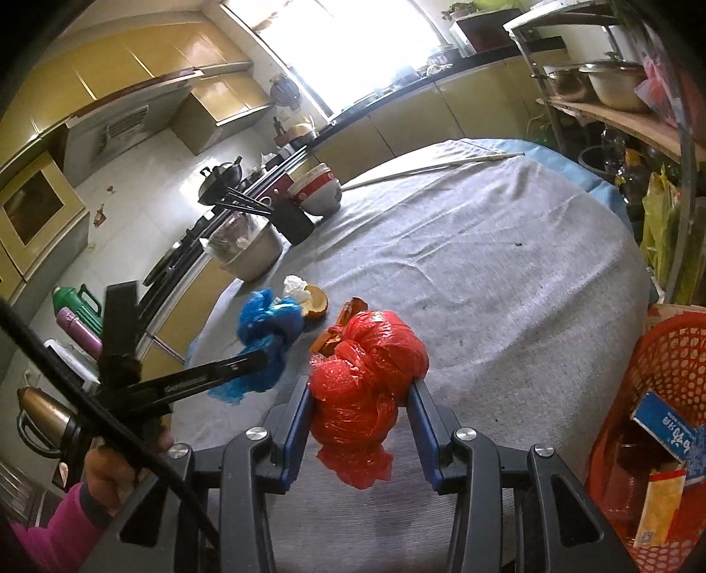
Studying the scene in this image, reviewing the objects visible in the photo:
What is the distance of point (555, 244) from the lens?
7.71 inches

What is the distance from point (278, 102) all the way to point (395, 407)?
7.797 ft

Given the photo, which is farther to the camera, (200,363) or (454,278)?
(200,363)

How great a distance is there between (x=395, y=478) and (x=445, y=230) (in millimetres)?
276

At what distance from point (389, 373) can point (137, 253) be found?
1.476m

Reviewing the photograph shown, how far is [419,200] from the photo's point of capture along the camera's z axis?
0.409 m

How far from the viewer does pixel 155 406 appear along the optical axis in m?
0.134

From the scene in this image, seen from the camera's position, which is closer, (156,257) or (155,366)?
(155,366)

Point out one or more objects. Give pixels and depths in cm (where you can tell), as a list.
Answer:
- red mesh basket [662,353]
- blue carton [662,425]
- red plastic bag [366,365]: 11.5 cm
- orange peel [315,302]: 34.6 cm

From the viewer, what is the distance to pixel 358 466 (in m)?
0.105

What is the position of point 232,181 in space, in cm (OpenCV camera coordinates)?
(-64.9, -67.0, 118.5)

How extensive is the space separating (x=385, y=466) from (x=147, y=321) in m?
0.780

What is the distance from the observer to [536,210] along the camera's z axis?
237mm

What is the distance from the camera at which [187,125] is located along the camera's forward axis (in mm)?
1172

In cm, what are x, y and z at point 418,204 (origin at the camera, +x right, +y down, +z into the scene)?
(9.7, -16.9, 40.1)

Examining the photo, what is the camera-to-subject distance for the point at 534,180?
0.840 ft

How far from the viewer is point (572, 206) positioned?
0.195 metres

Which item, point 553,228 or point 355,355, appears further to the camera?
point 553,228
